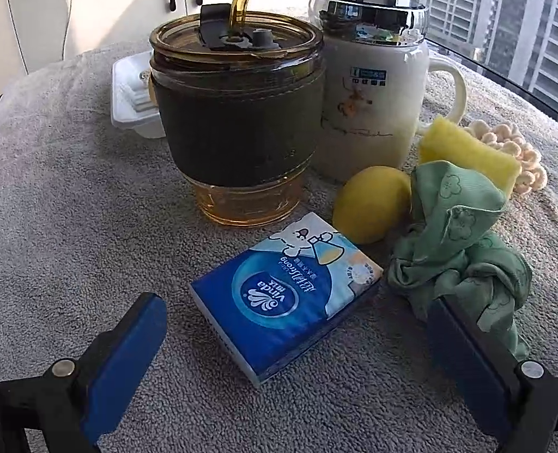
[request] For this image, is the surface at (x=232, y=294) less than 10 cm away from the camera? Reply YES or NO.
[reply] NO
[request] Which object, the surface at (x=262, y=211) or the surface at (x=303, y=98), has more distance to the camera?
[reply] surface at (x=262, y=211)
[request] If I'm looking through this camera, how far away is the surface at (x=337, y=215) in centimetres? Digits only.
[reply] 17.5
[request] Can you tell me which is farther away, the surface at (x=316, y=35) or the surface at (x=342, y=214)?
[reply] surface at (x=342, y=214)
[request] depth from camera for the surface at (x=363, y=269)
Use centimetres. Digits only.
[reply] 14.7
